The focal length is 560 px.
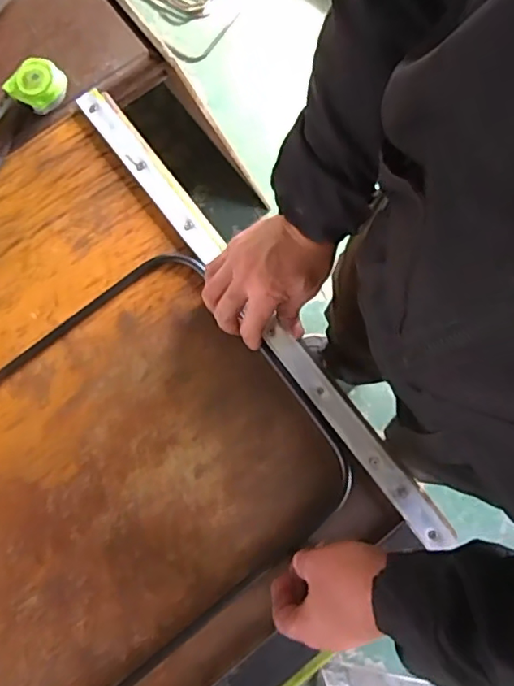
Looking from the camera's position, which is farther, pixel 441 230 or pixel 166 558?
pixel 166 558

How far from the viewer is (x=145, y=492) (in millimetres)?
599

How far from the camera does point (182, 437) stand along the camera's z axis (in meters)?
0.607

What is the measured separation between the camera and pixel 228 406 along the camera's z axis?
612 millimetres

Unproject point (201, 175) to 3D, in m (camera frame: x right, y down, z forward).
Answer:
(-0.150, -0.468, 1.513)

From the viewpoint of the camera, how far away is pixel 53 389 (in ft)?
2.007

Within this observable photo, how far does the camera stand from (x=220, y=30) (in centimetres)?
147.5

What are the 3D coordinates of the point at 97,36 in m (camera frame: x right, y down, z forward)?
(-0.197, -0.381, 0.665)

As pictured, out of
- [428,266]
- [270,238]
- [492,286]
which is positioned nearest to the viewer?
[492,286]

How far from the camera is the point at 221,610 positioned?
586mm

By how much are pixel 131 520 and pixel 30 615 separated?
0.134 metres

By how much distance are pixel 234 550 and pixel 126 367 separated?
0.221 m

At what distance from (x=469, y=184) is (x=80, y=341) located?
473mm

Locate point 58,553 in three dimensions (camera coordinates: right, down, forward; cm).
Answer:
(-20.3, 21.2, 59.1)

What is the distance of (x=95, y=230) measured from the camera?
2.079 feet

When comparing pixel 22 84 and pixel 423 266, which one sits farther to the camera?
pixel 22 84

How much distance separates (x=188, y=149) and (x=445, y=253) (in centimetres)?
131.1

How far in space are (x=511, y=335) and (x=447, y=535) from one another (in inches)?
15.49

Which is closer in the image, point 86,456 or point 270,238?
point 270,238

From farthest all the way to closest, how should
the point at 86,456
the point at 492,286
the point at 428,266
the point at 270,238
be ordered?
the point at 86,456
the point at 270,238
the point at 428,266
the point at 492,286

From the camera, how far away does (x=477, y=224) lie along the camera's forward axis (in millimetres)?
255

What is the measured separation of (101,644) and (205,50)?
1419 millimetres

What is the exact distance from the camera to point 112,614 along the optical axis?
0.584 meters
